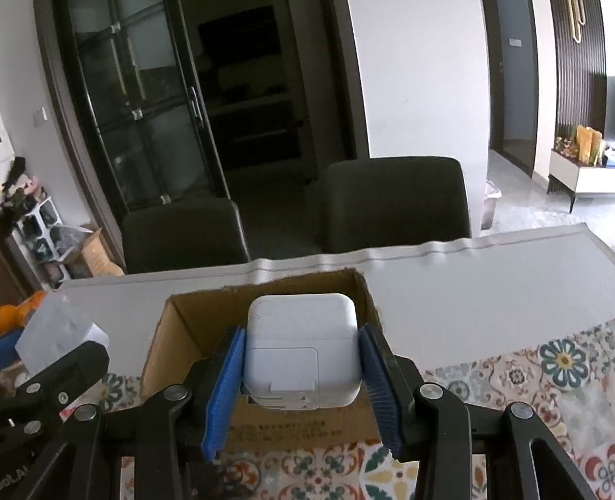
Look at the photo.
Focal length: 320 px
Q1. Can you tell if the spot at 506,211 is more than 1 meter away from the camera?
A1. Yes.

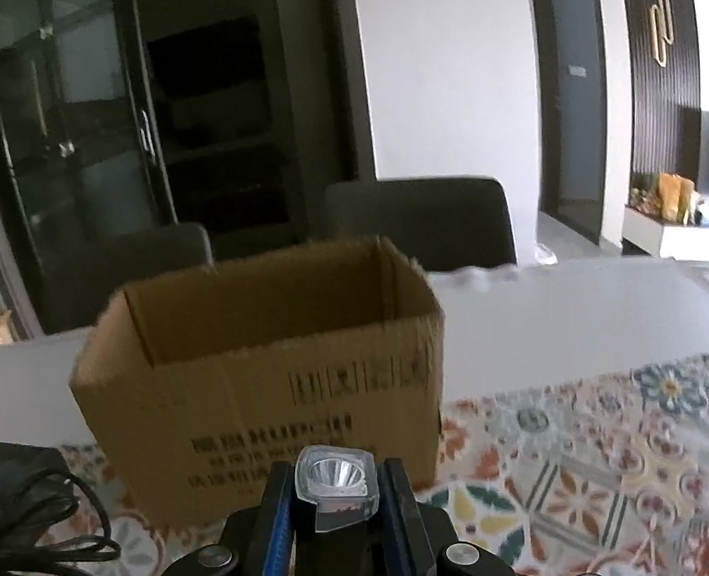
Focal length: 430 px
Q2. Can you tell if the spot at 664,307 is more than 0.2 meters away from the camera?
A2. Yes.

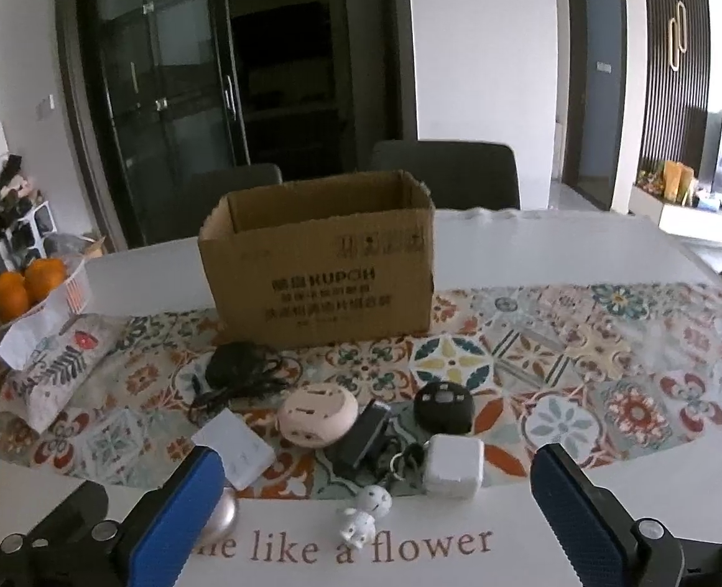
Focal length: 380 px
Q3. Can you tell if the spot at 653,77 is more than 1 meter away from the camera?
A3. Yes.

